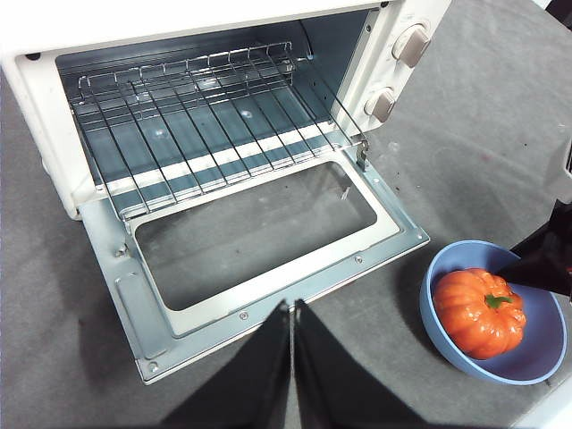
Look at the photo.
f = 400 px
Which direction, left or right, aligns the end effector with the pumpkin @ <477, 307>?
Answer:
right
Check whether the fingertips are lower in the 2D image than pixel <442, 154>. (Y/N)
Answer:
Y
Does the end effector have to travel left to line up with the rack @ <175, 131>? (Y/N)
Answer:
Y
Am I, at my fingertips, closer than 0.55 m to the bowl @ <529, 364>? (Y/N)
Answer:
Y
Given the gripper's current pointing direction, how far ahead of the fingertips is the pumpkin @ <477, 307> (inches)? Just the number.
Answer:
8.1
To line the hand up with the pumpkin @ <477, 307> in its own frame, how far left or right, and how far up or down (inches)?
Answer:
right by 6.5, then down by 5.3
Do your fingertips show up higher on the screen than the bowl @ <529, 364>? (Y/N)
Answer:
Y
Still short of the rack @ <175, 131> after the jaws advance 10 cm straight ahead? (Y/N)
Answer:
Y
